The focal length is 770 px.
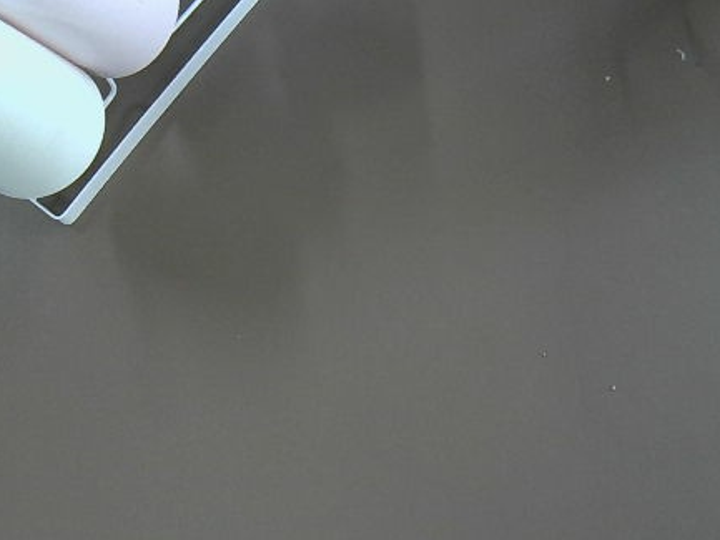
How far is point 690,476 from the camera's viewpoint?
41.9 centimetres

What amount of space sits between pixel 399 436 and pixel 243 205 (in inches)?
6.57

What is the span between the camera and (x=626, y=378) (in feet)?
1.42

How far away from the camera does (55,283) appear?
0.47m

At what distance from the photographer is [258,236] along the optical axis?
0.47 metres

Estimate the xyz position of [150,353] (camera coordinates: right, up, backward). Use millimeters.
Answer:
(-124, -49, -458)

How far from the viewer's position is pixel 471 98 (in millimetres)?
472

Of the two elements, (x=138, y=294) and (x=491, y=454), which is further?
(x=138, y=294)

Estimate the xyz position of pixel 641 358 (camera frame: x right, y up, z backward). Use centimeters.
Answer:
(15.8, -5.0, -43.4)

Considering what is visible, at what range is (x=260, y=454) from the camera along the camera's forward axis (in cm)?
44.1

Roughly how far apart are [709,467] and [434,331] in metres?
0.17

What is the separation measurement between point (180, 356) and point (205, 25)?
0.685 ft

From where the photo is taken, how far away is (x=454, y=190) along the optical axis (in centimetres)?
46.2

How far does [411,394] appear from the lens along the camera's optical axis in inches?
17.33

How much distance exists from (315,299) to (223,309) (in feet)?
0.18

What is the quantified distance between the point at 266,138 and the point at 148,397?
17.2cm

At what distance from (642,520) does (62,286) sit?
1.187 ft

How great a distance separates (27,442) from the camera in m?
0.45

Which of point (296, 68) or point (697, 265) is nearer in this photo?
point (697, 265)

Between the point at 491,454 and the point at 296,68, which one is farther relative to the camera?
the point at 296,68

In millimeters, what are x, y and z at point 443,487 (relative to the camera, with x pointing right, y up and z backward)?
(46, -122, -429)
